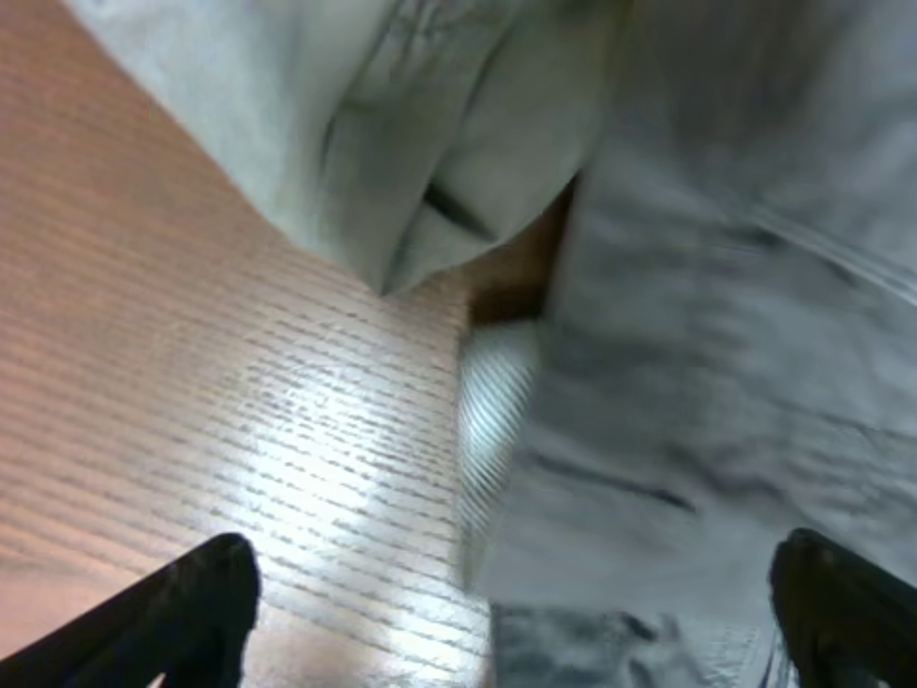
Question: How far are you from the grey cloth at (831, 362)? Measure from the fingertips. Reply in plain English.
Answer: 0.155 m, roughly.

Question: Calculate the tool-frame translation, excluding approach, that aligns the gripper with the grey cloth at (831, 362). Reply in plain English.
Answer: Go 0.105 m to the right and 0.023 m down.

